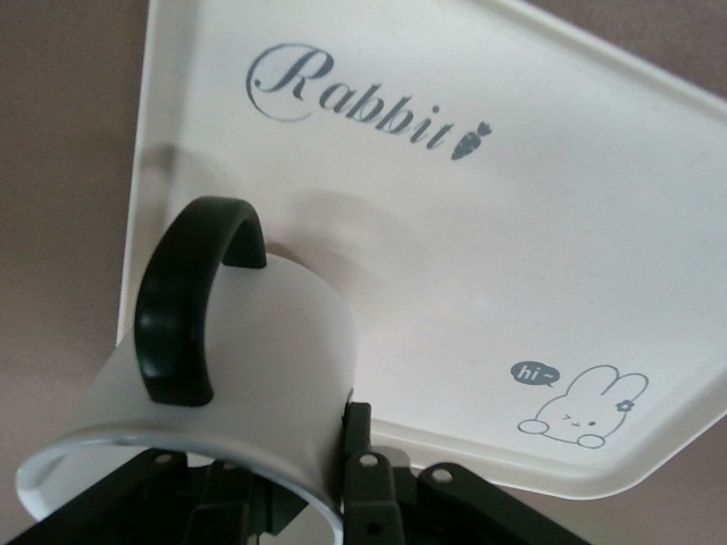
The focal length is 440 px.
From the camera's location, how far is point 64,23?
0.463 ft

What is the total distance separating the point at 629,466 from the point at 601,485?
0.071 feet

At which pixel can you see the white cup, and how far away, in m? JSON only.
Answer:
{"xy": [260, 362], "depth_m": 0.126}

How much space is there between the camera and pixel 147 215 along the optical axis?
0.173 meters

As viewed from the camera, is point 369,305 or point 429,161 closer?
point 429,161

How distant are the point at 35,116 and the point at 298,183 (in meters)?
0.096

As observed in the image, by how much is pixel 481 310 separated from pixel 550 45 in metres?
0.110

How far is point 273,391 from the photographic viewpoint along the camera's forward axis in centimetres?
12.1

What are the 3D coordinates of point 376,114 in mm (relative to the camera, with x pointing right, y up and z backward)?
(3, 58, -155)

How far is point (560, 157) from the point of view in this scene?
0.164 metres

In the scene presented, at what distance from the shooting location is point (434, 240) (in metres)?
0.183

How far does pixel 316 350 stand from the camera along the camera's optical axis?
146 millimetres

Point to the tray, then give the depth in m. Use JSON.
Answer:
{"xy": [511, 227], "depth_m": 0.181}

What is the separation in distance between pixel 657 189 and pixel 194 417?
18.2 centimetres

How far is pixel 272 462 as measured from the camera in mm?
107

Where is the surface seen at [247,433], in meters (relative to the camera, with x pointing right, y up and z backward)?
(-0.029, -0.038, -0.107)

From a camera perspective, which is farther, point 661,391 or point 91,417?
point 661,391

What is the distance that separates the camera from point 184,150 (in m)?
0.161

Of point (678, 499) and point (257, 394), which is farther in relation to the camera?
point (678, 499)
